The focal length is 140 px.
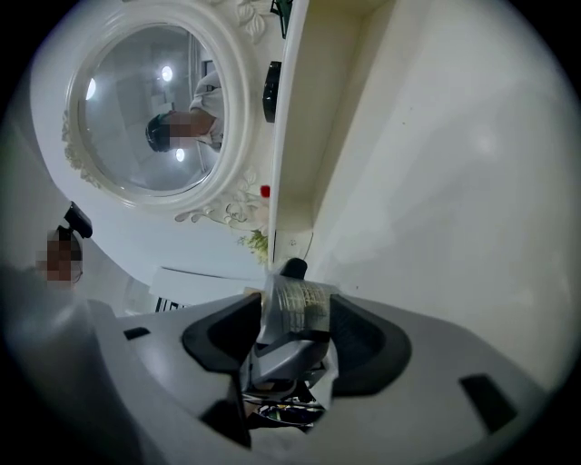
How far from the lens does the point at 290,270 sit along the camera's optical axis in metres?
0.15

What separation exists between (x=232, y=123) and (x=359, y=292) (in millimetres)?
291

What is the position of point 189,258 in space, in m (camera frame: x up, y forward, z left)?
(-0.176, 0.713, 0.632)

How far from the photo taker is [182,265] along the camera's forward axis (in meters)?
0.83

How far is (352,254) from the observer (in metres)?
0.13

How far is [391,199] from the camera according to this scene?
0.08 metres

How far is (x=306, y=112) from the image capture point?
0.585 feet

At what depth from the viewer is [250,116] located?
18.0cm

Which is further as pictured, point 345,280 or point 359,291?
point 345,280

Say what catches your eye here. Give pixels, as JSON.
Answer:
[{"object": "cap", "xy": [297, 305]}]

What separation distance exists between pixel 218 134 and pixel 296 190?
0.21m

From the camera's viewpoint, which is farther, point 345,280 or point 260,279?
point 260,279

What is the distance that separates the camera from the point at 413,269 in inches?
2.42

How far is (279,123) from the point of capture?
0.384 ft

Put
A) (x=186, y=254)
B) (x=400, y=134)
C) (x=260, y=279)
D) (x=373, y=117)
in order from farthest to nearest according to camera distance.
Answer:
(x=260, y=279)
(x=186, y=254)
(x=373, y=117)
(x=400, y=134)

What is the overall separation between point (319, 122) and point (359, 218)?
181mm

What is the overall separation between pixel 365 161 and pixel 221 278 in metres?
1.16

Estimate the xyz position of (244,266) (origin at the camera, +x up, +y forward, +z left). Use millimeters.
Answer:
(-220, 779, 288)
